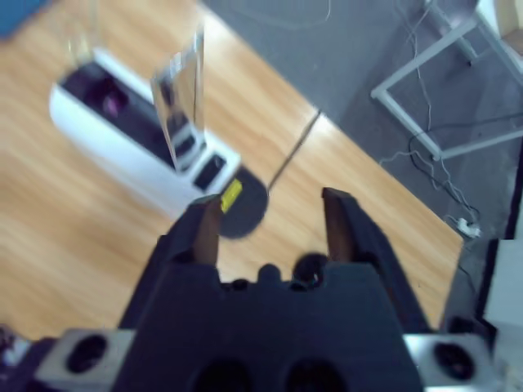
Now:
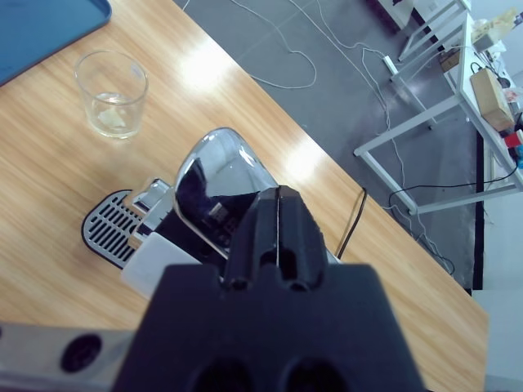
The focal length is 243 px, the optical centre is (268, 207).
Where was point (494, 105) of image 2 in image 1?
[514, 25]
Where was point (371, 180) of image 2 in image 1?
[389, 125]
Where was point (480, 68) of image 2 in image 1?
out of view
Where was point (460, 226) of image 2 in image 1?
[496, 173]
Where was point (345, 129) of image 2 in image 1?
[361, 68]
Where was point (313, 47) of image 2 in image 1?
out of view
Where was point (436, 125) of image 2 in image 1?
[477, 60]
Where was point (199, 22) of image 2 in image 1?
out of view
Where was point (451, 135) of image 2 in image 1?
[497, 71]
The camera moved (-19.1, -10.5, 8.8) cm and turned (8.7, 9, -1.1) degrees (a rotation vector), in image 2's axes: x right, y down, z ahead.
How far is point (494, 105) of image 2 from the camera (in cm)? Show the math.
Same point in image 1: (514, 25)
Lens distortion: too large to triangulate
Depth by eye ≈ 115.5 cm
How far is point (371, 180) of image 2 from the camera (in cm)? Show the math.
Same point in image 1: (389, 125)
Lens distortion: small
With the camera's turn undone = (389, 125) rotated by (-8.7, -9, 1.1) degrees = (342, 170)
Disparity in x = 342 − 371 = -29 px
Pixels from centre = 342 − 268 = 74 px
Depth = (focal length × move right − pixels from centre × move ahead) / disparity = (243 × (-19.1) − 74 × 8.8) / (-29) = (-4641.3 − 651.2) / (-29) = -5292.5 / (-29) = 182.5 cm
